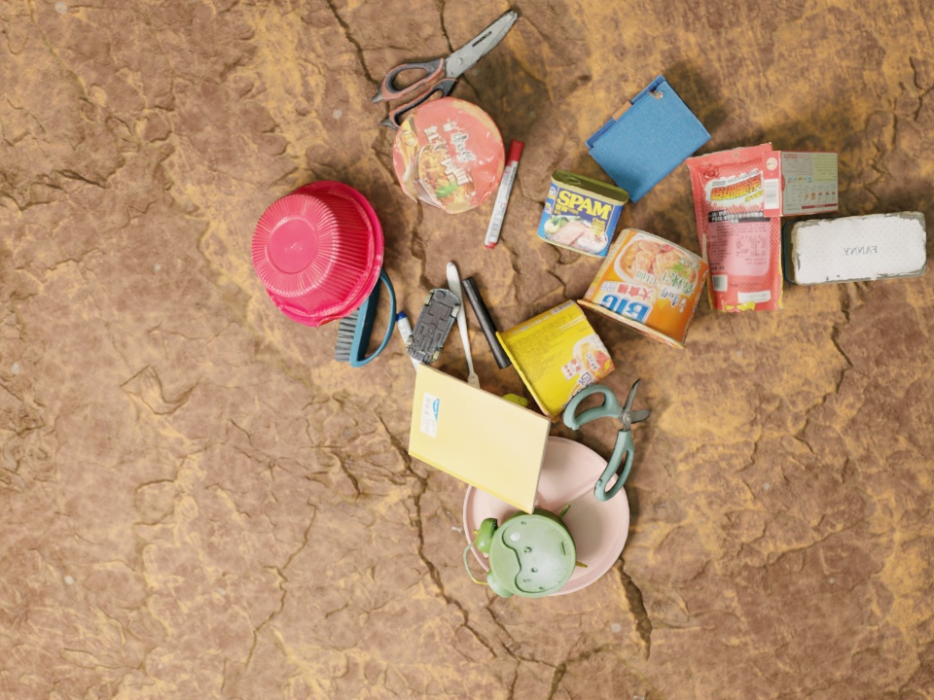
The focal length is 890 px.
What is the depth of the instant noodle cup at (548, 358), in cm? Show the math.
Opposite edges: (508, 329), (559, 414)
Real size parallel to the image plane: about 12.8 cm
Size in the image = sqrt((559 - 508)^2 + (414 - 329)^2) = 99 px
Distance from the camera = focal length * real size / size in the image = 890 * 12.8 / 99 = 115.1 cm
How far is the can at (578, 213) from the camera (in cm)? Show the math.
Opposite edges: (544, 203), (616, 225)
Real size parallel to the image plane: about 9.7 cm
Size in the image = sqrt((616 - 544)^2 + (225 - 203)^2) = 75 px
Distance from the camera = focal length * real size / size in the image = 890 * 9.7 / 75 = 115.1 cm
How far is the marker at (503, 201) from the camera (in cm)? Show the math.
Opposite edges: (518, 140), (489, 248)
Real size parallel to the image plane: about 14.8 cm
Size in the image = sqrt((518 - 489)^2 + (248 - 140)^2) = 112 px
Distance from the camera = focal length * real size / size in the image = 890 * 14.8 / 112 = 117.6 cm
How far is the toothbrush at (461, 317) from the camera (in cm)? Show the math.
Opposite edges: (449, 261), (476, 387)
Real size parallel to the image plane: about 17.5 cm
Size in the image = sqrt((476 - 449)^2 + (387 - 261)^2) = 129 px
Distance from the camera = focal length * real size / size in the image = 890 * 17.5 / 129 = 120.7 cm
